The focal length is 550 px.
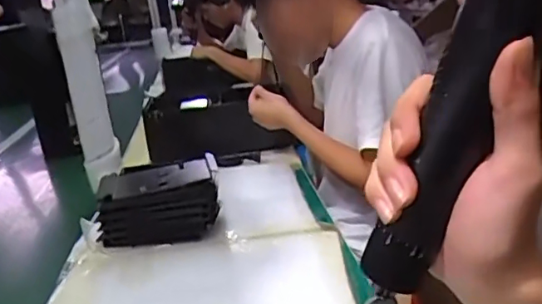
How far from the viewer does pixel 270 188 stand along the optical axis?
1057 millimetres

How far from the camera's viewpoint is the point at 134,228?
90.6 cm

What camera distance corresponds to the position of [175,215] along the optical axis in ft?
2.97

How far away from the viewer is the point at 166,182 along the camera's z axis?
88.8 cm

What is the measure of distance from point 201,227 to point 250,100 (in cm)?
42.5

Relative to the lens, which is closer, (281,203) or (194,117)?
(281,203)

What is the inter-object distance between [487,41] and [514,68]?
0.06 m

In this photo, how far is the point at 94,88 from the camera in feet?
3.60

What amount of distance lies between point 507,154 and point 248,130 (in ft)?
3.41

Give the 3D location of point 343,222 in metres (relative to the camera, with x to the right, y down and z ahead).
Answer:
(0.167, 0.161, 1.254)

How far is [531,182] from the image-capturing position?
23.2cm

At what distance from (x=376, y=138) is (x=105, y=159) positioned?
0.55 m

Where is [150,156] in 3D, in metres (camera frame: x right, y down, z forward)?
(-0.297, 0.011, 1.345)

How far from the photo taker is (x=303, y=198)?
3.477 ft

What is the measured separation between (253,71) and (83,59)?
1137mm

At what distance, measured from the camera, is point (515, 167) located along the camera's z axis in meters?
0.23

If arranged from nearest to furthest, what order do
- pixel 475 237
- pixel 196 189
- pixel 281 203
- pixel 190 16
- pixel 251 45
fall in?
1. pixel 475 237
2. pixel 196 189
3. pixel 281 203
4. pixel 251 45
5. pixel 190 16

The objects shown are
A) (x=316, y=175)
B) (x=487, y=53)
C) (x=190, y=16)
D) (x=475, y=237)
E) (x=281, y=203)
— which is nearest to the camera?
(x=475, y=237)

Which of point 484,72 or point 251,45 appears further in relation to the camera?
point 251,45

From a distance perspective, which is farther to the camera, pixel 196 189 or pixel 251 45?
pixel 251 45

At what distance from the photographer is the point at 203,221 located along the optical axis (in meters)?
0.91

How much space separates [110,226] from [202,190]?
164 millimetres

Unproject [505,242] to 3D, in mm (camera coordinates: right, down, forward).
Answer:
(104, 40, 243)
